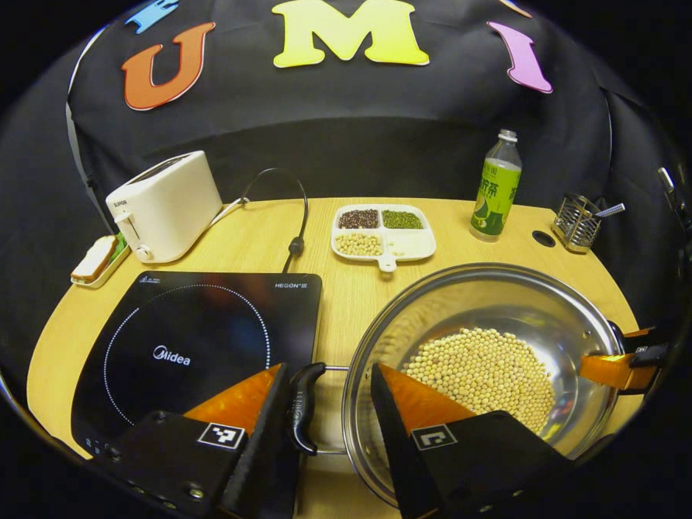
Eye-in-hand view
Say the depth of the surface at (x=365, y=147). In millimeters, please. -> 490 mm, roughly.
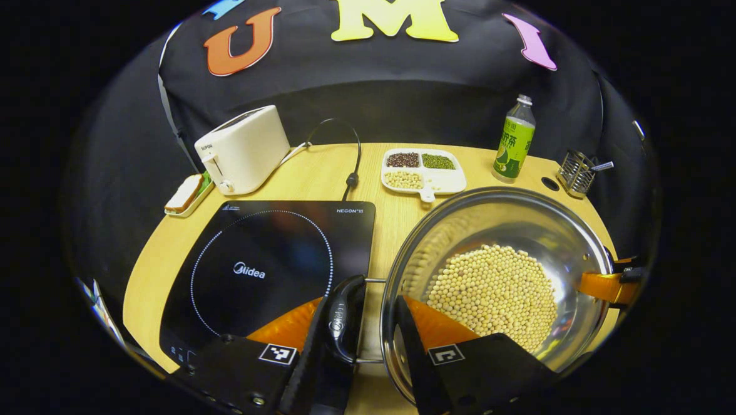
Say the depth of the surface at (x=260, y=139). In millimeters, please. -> 352 mm, roughly.
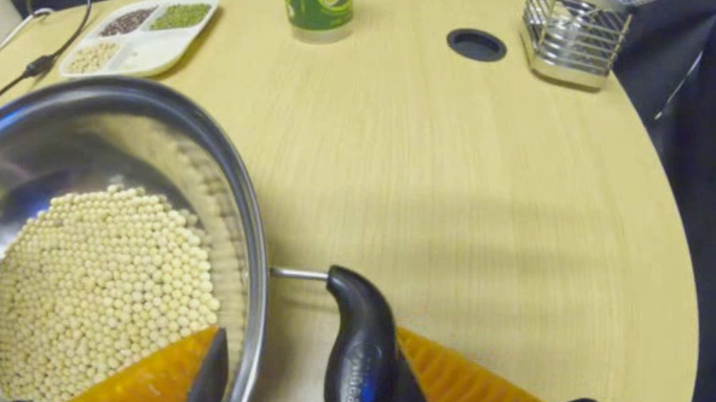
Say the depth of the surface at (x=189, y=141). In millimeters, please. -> 170 mm, roughly.
